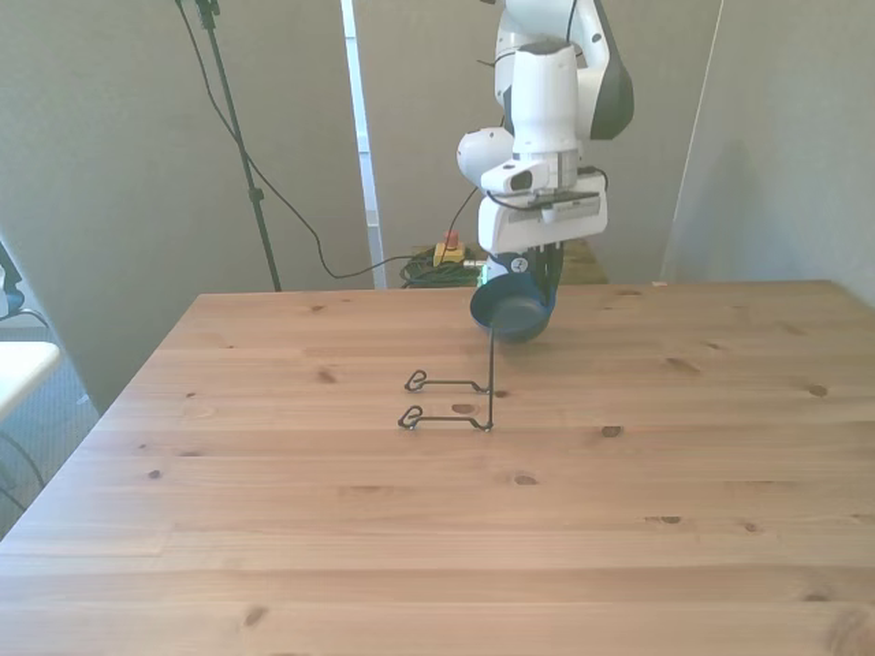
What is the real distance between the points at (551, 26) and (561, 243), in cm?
35.4
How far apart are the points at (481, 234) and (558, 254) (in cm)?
12.3
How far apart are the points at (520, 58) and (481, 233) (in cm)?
22.0
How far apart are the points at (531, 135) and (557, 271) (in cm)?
19.6
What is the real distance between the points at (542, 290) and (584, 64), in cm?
34.5
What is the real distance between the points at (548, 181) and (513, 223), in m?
0.070
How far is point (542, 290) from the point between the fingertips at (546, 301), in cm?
2.4
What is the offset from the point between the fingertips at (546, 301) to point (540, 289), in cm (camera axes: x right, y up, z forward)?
-1.1, 1.7, -1.4
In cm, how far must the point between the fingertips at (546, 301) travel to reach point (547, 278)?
4.2
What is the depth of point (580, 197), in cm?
74.6
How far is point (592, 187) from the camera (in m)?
0.749
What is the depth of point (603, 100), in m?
0.726
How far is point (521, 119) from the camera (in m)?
0.683
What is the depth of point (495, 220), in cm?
69.8
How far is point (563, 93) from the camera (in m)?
0.655
